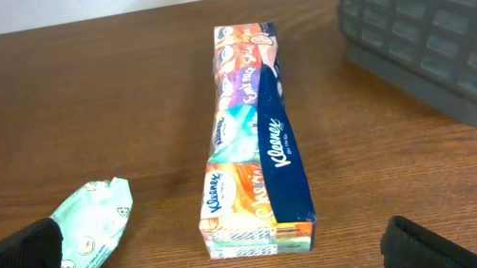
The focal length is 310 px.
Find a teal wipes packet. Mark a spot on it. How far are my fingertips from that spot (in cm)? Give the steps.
Where the fingertips would meet: pixel (230, 235), depth ≈ 9.5 cm
Teal wipes packet: pixel (90, 216), depth ≈ 22.9 cm
Forward = object depth - fingertip depth = 22.9 - 9.5 = 13.4 cm
Right of the fingertips ≈ -10.5 cm
Down from the fingertips ≈ 3.3 cm
Total distance = sqrt(forward^2 + right^2 + down^2) = sqrt(13.4^2 + (-10.5)^2 + 3.3^2) = 17.3 cm
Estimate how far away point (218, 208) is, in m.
0.200
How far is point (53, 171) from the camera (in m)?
0.316
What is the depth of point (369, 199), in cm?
25.0
